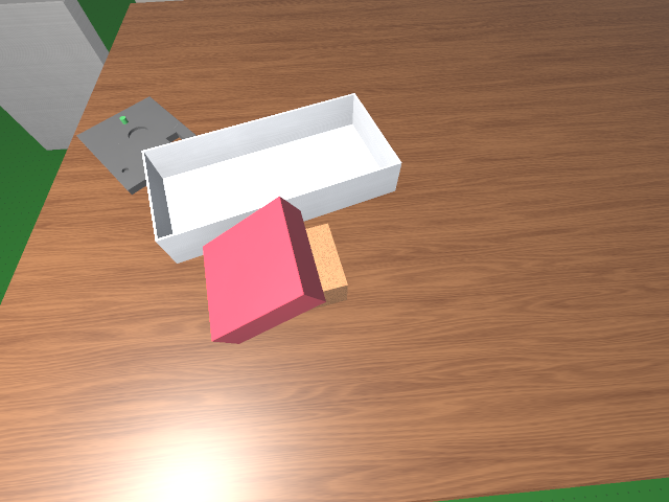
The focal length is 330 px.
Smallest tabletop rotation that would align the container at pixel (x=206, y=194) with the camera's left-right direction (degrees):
22
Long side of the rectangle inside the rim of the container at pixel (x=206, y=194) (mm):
248
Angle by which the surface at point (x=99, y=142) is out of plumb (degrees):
90
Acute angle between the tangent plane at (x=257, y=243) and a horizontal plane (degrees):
30
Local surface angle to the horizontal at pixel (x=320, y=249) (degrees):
0
